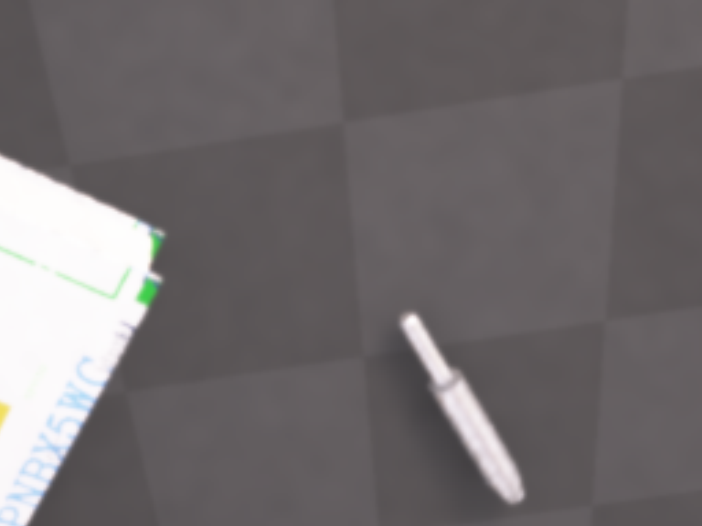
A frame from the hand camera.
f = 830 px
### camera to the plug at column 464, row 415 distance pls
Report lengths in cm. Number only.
17.6

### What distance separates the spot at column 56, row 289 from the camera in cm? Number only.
13.4

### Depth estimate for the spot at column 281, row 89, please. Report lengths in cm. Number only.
14.7

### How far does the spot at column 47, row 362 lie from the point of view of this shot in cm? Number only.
13.9

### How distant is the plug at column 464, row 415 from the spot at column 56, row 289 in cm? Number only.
8.8

